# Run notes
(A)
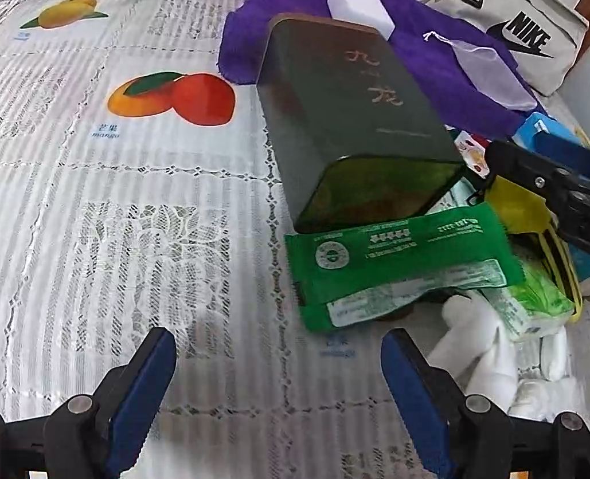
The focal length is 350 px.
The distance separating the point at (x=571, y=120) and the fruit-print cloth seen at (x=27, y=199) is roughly 74.2 cm.
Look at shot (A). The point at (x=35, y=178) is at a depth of 15.1 cm.
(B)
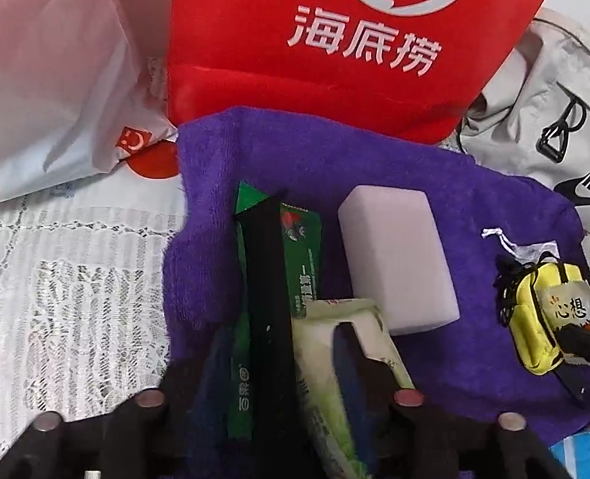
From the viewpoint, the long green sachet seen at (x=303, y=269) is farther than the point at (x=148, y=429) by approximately 11.2 cm.
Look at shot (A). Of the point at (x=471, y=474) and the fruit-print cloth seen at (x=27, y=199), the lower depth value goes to the point at (x=471, y=474).
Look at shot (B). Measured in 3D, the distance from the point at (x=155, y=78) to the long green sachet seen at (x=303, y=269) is 16.0 cm.
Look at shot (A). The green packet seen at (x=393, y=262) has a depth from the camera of 17.1 cm.
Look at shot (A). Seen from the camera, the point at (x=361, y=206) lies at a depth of 17.0 cm.
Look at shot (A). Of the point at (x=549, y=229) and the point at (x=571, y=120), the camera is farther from the point at (x=571, y=120).
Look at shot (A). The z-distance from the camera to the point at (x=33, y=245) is 13.6 cm.
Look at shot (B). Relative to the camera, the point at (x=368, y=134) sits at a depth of 21.6 cm.
